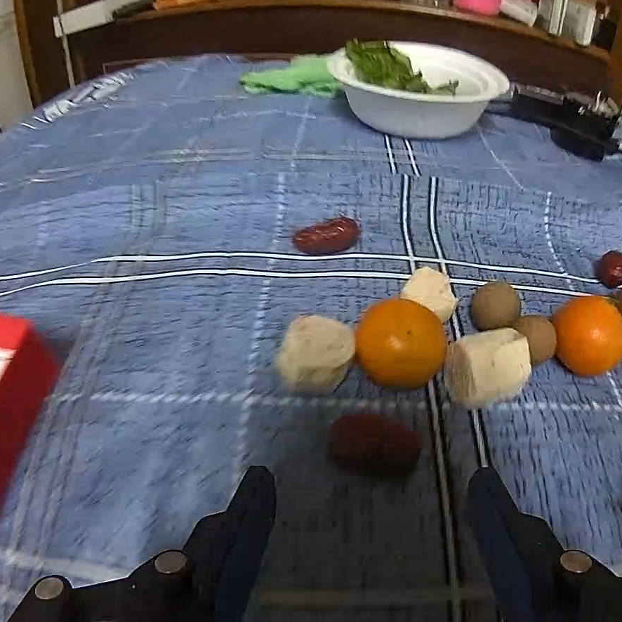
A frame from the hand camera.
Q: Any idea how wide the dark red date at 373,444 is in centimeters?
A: 2.1 centimeters.
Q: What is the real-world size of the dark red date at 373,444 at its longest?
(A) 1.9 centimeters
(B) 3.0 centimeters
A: (B)
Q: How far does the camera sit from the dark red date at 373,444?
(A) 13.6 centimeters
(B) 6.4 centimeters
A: (A)
